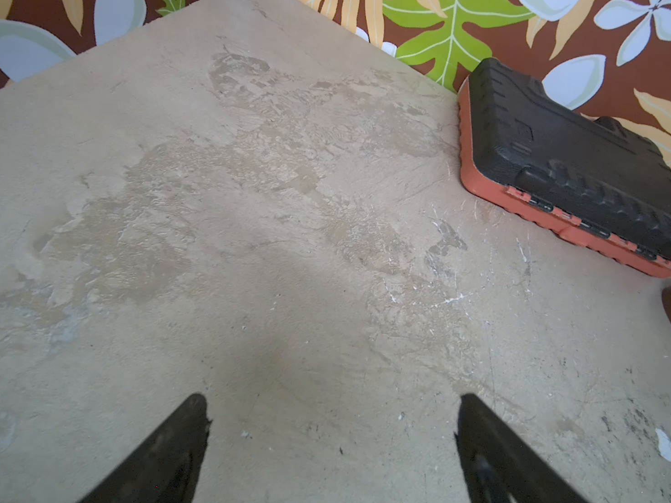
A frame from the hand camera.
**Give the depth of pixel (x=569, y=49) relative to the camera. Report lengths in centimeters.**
38 cm

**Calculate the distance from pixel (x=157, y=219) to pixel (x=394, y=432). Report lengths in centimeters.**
20 cm

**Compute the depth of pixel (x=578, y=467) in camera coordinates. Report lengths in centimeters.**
21 cm

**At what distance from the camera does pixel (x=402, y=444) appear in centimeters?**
19 cm

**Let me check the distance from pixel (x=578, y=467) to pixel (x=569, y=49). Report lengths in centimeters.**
43 cm

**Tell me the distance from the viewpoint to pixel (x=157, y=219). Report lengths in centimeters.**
20 cm

